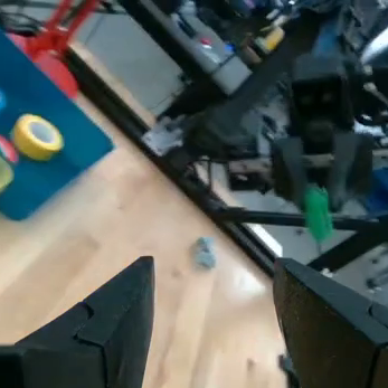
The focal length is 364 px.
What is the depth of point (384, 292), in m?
4.061
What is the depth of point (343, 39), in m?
0.494
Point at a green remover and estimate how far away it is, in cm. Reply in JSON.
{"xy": [317, 212], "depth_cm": 26.1}
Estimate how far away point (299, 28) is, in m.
0.600
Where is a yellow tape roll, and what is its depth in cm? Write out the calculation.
Pixel: (37, 135)
Opposite edges: (16, 124), (57, 152)
Span in the image = √((57 - 16)² + (152 - 124)²) = 50 px
Real span ≈ 6.1 cm
Depth = focal length × real span / span in the image = 364 × 6.1 / 50 = 44.4 cm
